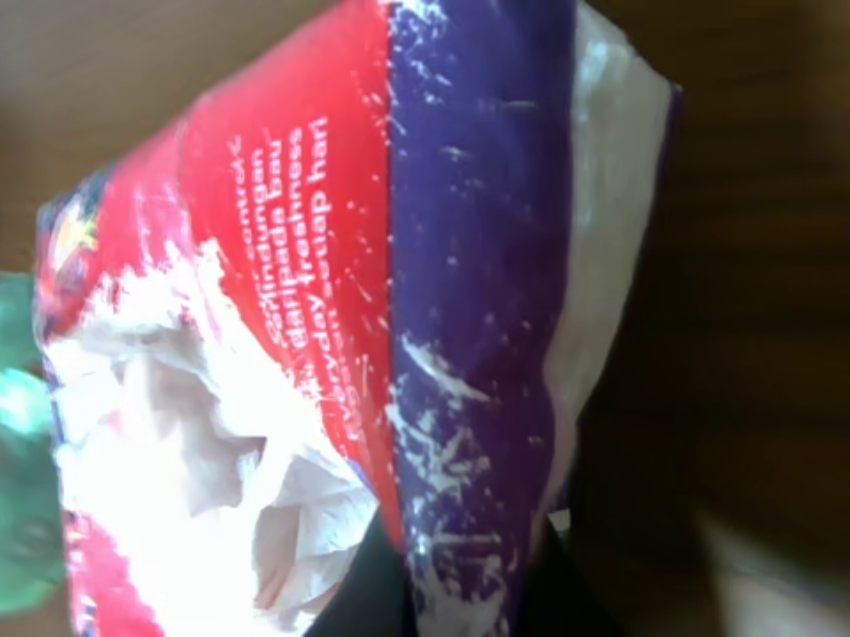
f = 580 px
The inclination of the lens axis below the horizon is 54 degrees.
